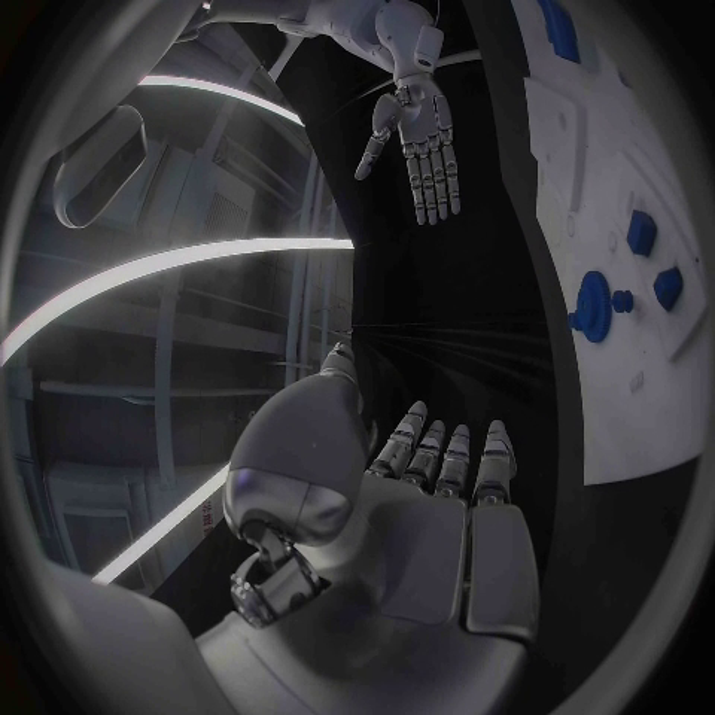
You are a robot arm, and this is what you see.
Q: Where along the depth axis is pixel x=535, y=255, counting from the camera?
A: Roughly 299 millimeters
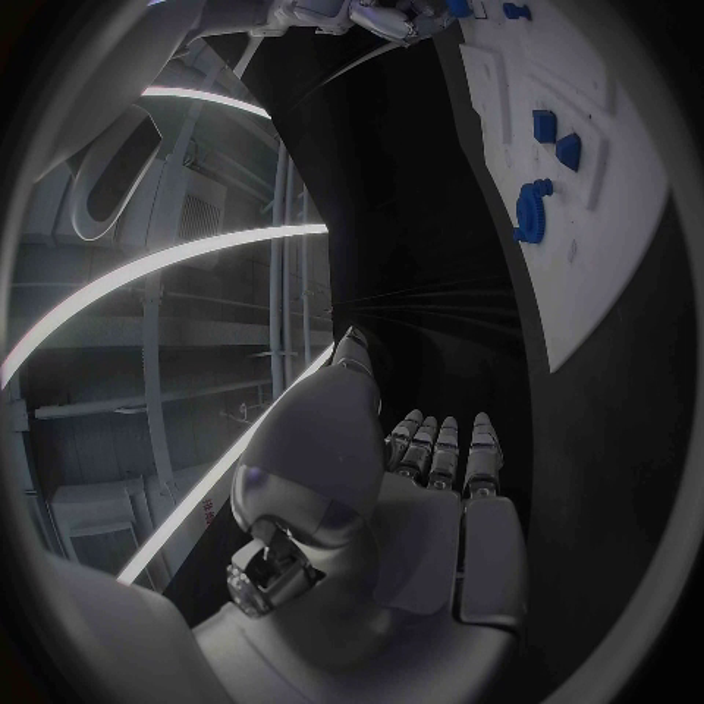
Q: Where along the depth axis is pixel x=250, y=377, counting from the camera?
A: Roughly 2122 millimeters
